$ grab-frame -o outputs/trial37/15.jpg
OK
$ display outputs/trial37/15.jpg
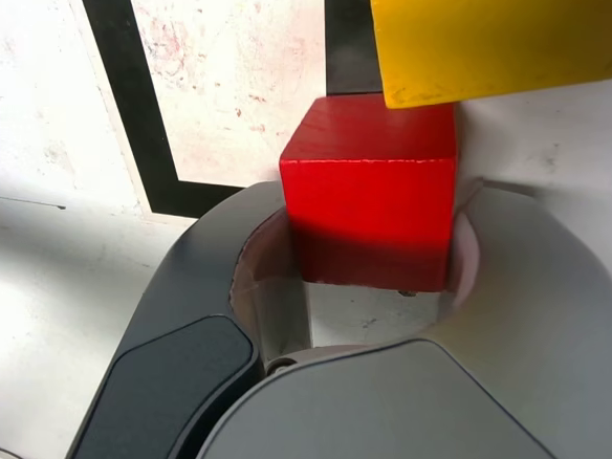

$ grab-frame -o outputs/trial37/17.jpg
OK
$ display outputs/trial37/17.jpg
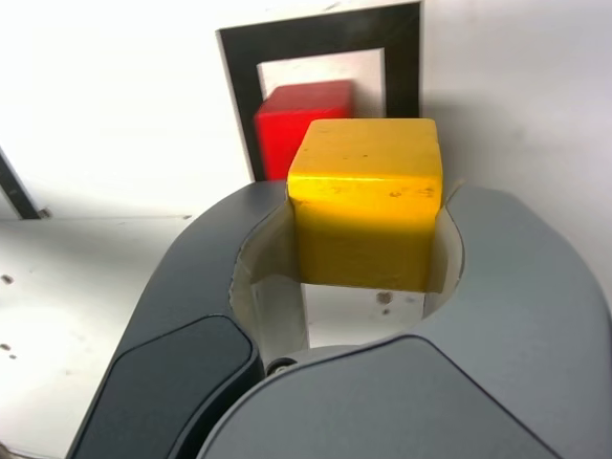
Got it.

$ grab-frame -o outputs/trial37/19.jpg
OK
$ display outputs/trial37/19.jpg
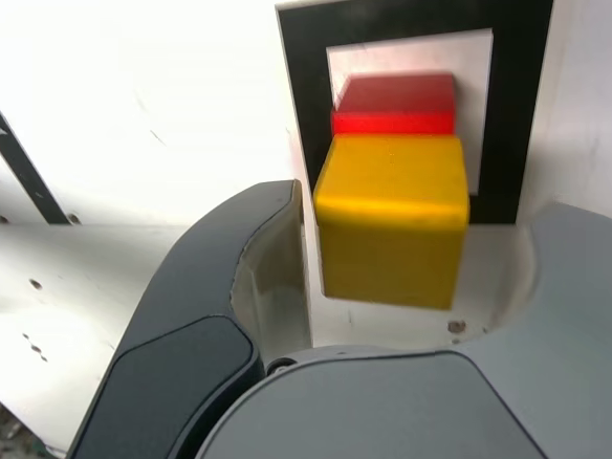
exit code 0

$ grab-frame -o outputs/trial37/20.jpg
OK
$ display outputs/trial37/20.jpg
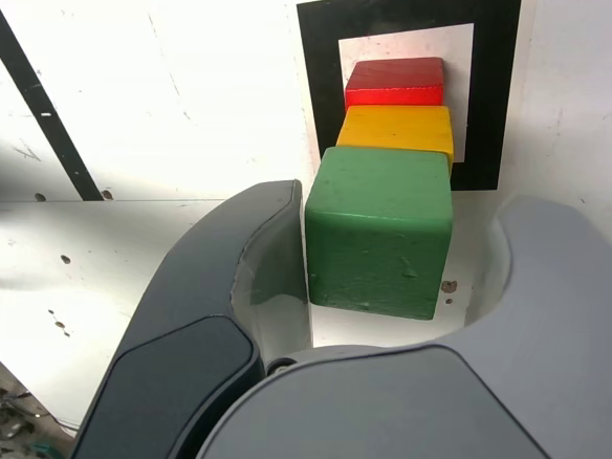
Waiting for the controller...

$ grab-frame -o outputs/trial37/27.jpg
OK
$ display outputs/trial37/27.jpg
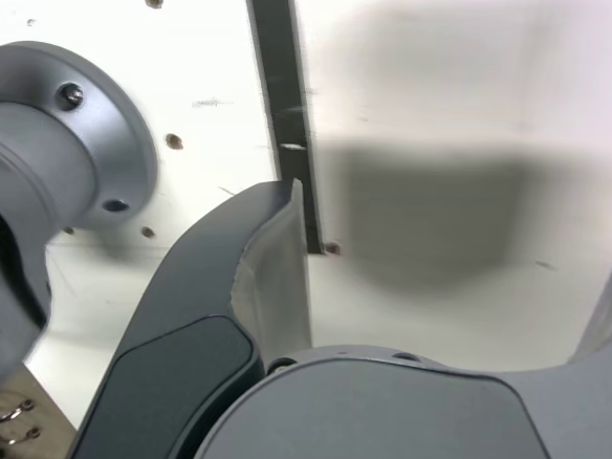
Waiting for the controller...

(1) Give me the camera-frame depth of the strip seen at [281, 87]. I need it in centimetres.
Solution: Around 18.4 cm
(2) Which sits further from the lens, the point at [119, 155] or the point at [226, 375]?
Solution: The point at [119, 155]
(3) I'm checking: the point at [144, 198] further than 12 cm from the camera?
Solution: Yes
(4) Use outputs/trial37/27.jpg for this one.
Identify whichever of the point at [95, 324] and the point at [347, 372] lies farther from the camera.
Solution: The point at [95, 324]
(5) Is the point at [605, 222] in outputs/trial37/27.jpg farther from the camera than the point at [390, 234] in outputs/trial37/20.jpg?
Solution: Yes
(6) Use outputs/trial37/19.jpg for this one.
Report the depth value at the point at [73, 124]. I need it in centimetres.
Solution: Around 21.6 cm
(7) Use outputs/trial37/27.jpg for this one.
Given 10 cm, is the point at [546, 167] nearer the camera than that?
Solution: No
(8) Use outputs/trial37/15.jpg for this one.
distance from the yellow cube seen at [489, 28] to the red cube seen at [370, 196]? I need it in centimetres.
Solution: Around 4.0 cm
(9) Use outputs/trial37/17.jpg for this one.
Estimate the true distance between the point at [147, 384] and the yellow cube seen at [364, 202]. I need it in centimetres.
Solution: Around 6.5 cm
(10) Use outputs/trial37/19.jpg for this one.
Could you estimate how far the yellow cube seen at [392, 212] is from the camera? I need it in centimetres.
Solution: Around 10.8 cm
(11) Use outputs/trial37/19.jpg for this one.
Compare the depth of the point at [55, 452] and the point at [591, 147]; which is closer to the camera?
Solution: The point at [591, 147]
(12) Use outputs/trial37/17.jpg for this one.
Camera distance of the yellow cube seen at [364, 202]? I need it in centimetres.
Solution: Around 10.6 cm
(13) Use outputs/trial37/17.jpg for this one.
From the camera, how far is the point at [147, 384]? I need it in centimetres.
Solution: Around 6.6 cm
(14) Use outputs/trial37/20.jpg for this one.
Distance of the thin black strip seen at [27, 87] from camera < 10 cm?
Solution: No
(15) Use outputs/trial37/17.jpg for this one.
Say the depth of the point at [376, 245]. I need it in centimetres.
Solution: Around 11.1 cm
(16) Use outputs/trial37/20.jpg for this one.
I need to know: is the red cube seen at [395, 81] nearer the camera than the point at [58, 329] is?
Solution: Yes
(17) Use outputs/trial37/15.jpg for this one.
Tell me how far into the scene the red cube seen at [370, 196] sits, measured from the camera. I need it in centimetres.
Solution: Around 9.5 cm
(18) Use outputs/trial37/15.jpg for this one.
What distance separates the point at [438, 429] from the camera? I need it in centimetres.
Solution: Around 5.3 cm
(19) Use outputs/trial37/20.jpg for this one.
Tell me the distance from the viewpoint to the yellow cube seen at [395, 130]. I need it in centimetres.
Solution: Around 15.0 cm
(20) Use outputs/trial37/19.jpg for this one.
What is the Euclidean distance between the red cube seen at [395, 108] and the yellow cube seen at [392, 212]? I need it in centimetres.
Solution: Around 4.7 cm
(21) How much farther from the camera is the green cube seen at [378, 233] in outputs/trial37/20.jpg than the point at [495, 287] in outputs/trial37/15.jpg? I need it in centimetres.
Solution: 3.3 cm
